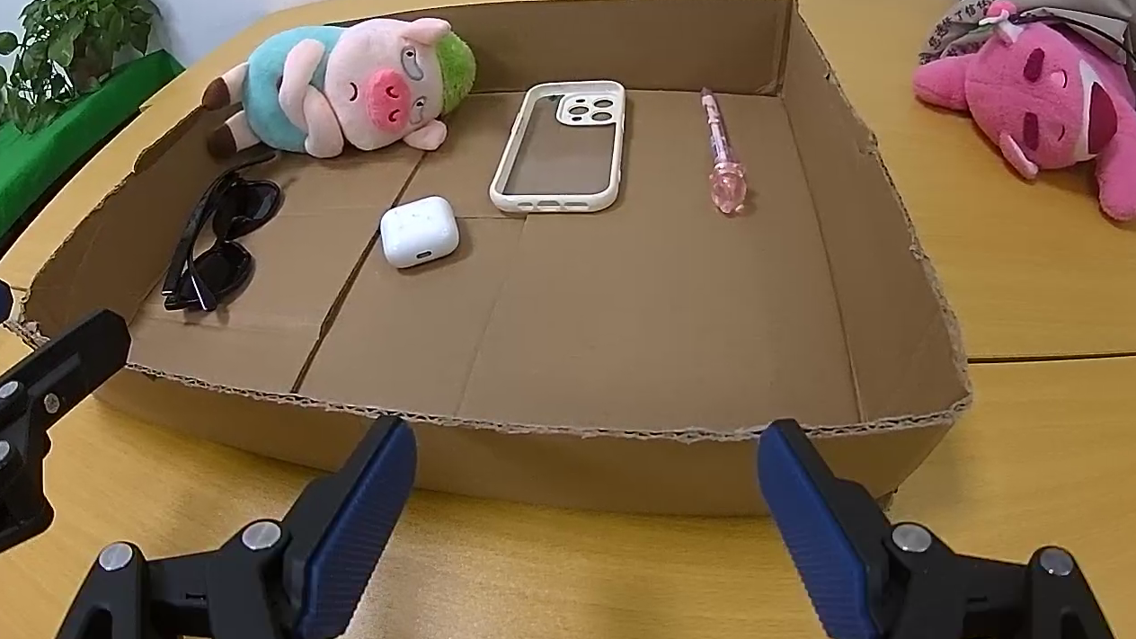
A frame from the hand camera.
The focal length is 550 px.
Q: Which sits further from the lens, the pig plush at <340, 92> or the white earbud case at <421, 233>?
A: The pig plush
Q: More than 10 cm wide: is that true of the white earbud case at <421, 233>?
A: No
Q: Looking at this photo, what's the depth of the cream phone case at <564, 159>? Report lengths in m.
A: About 0.352 m
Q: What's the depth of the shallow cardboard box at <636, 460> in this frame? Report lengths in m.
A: About 0.143 m
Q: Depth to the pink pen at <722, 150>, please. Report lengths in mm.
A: About 330 mm
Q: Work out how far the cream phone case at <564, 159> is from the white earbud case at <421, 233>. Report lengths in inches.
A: About 4.4 in
